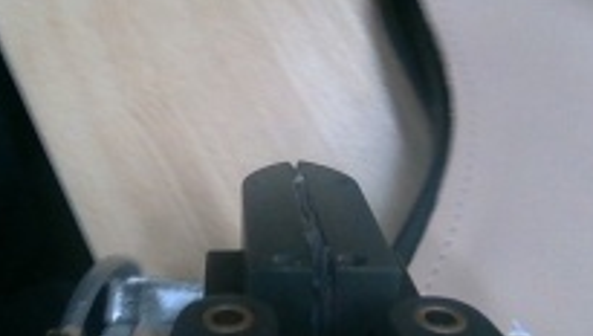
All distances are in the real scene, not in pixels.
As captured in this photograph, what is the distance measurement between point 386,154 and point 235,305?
3.37 inches

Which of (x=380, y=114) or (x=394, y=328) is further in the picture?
(x=380, y=114)

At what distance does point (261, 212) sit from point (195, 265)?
54 mm

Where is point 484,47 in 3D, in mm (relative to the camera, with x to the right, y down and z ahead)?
(47, -30, 162)

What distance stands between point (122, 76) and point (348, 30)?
0.059 metres

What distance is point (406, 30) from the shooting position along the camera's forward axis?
0.535 feet

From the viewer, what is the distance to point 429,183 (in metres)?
0.152

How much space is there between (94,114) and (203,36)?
0.113ft

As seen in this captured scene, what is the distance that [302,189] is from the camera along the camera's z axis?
11.5 centimetres

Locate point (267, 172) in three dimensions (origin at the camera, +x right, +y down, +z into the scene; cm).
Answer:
(-0.6, 0.1, 12.8)

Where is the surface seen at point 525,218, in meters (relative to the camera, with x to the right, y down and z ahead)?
(0.053, 0.012, 0.151)

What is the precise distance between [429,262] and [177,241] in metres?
0.059

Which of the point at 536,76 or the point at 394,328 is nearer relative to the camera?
the point at 394,328

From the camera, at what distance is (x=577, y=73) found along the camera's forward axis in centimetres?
16.1

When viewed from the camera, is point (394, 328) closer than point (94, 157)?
Yes

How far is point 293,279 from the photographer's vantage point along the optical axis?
0.082m

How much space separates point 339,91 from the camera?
0.158 metres

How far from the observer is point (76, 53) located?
0.522ft

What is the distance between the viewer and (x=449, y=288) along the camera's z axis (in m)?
0.146

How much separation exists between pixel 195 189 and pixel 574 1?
107 millimetres

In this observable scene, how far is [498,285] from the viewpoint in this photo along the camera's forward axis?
5.78 inches
